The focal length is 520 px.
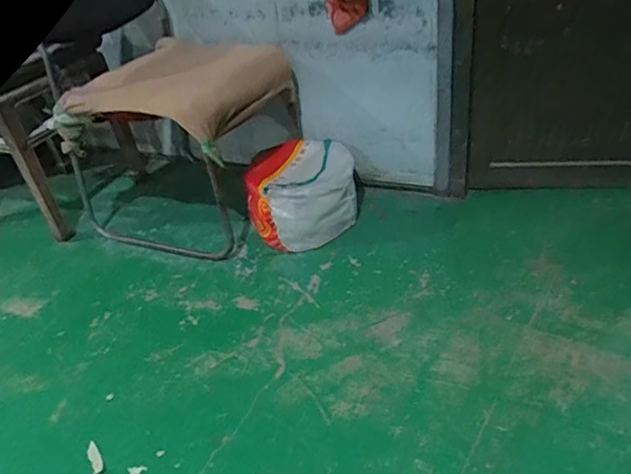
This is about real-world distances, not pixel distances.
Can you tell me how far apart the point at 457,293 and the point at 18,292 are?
1.108m

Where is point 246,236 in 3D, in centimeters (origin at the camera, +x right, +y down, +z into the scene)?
(-20.8, -0.3, 157.4)

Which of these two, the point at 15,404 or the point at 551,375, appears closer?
the point at 551,375

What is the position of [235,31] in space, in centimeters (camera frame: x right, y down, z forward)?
(-23.6, -60.9, 154.9)

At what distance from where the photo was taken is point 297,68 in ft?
5.081

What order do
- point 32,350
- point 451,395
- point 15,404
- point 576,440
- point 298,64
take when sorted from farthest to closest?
point 298,64 → point 32,350 → point 15,404 → point 451,395 → point 576,440

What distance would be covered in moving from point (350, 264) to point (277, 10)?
28.95 inches

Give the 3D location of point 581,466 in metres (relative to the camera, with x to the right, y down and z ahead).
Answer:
(0.427, 0.368, 0.840)

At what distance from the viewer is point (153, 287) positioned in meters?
1.344

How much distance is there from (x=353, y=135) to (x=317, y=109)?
0.135 m

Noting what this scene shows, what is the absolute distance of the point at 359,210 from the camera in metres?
1.556

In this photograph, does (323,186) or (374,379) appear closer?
(374,379)

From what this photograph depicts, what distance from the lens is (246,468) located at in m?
0.902

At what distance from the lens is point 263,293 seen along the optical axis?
1.281 metres

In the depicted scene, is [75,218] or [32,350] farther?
[75,218]

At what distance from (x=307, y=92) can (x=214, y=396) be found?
0.939m

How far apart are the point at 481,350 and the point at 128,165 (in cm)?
139.7

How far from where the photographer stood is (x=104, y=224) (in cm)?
165.7

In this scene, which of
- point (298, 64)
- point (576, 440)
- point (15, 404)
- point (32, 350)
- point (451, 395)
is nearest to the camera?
point (576, 440)

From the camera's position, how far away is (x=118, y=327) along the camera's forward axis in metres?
1.241

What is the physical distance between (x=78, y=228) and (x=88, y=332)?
0.533 meters

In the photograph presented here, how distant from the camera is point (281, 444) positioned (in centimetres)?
93.9

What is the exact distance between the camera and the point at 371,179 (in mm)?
1626
